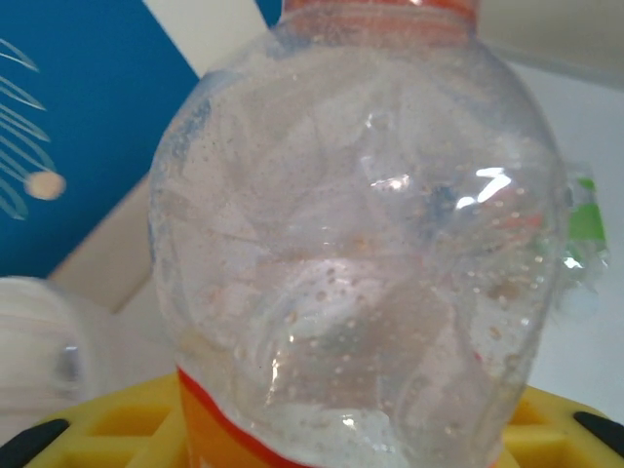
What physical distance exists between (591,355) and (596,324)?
3.3cm

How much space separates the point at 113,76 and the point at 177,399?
1.539 ft

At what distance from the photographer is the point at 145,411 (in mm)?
72

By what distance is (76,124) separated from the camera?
43.6 cm

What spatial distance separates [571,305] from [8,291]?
1.603 ft

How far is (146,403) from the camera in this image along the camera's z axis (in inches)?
2.80

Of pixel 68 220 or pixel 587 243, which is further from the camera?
pixel 68 220

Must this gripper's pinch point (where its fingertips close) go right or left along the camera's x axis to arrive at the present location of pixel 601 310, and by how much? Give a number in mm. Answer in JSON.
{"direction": "right", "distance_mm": 295}

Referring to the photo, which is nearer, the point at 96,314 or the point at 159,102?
the point at 96,314

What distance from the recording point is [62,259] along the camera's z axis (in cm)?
50.7

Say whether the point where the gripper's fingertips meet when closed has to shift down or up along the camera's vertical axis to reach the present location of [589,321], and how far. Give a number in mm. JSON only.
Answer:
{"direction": "down", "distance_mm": 55}

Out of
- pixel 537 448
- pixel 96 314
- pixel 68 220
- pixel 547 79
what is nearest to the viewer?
pixel 537 448

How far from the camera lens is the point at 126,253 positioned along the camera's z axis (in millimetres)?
570

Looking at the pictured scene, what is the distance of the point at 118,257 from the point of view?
1.852 ft

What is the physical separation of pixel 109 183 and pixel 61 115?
10.2cm

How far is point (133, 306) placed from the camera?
59.7 cm

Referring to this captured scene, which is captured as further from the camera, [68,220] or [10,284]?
[68,220]

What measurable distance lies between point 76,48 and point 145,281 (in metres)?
0.34

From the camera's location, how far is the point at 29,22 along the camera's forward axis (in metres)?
0.36

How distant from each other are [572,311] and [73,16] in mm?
592

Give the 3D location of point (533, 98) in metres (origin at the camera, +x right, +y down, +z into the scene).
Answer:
(0.306, -0.186, 0.526)

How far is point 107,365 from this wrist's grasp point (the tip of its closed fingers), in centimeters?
16.5

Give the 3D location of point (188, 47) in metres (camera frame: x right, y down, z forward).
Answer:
(-0.157, -0.235, 0.481)

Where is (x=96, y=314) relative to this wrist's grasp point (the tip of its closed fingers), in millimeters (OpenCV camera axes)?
(-139, 17, 148)

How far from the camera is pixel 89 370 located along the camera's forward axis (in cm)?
19.2

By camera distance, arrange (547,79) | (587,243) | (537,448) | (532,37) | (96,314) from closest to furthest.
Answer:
(537,448)
(96,314)
(587,243)
(547,79)
(532,37)

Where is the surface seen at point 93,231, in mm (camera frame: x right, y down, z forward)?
(-298, -3, 516)
